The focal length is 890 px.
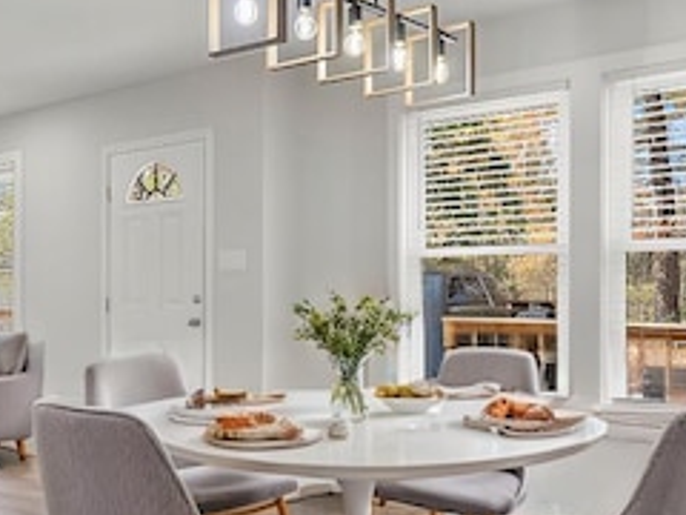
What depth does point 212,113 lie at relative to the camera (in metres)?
5.29

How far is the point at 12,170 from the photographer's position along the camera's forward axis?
21.6ft

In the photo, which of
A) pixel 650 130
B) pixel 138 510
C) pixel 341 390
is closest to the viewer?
pixel 138 510

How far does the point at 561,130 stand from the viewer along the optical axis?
173 inches

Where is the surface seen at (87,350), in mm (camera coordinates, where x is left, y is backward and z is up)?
(1777, -5946, -645)

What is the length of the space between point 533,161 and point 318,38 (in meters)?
2.21

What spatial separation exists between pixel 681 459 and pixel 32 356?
4.93m

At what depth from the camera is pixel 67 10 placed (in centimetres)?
422

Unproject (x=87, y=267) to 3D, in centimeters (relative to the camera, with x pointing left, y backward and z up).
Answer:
(178, -598, -7)

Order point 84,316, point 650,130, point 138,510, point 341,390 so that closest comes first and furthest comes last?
point 138,510 < point 341,390 < point 650,130 < point 84,316

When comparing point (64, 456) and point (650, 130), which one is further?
point (650, 130)

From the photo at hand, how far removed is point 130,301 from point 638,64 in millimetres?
3280

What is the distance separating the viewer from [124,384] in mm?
3202

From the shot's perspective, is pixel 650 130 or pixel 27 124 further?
pixel 27 124

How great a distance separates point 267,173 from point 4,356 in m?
2.29

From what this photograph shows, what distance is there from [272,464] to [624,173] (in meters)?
2.87

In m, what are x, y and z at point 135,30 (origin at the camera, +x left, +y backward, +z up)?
(1.09, -4.58, 1.17)

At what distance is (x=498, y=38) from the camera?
4.58 m

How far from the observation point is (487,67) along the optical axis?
4585 mm

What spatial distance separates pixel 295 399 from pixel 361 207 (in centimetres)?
214

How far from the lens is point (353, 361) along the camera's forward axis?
246 cm

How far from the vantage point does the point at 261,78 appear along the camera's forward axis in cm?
506

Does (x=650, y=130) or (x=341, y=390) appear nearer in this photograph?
(x=341, y=390)
